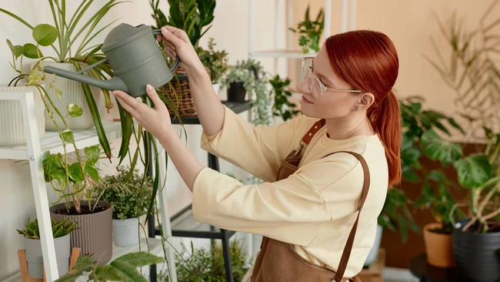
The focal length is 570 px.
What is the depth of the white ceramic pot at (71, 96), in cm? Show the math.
Opposite edges: (71, 63), (71, 129)
Real size ≈ 14.8 cm
Size in the image = 129 − 63 = 66 px
Depth = focal length × real size ÷ size in the image = 570 × 14.8 ÷ 66 = 127.8 cm
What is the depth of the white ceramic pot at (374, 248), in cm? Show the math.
Opposite edges: (381, 226), (368, 266)
Real size ≈ 24.4 cm
Size in the image = √((381 − 368)² + (266 − 226)²) = 42 px
Depth = focal length × real size ÷ size in the image = 570 × 24.4 ÷ 42 = 331.1 cm
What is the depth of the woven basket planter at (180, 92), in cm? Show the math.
Opposite edges: (178, 67), (191, 117)
Real size ≈ 15.2 cm
Size in the image = √((191 − 178)² + (117 − 67)²) = 52 px
Depth = focal length × real size ÷ size in the image = 570 × 15.2 ÷ 52 = 166.6 cm
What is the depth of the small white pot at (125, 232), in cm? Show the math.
Opposite edges: (125, 219), (125, 247)
Real size ≈ 7.3 cm
Size in the image = 247 − 219 = 28 px
Depth = focal length × real size ÷ size in the image = 570 × 7.3 ÷ 28 = 148.6 cm
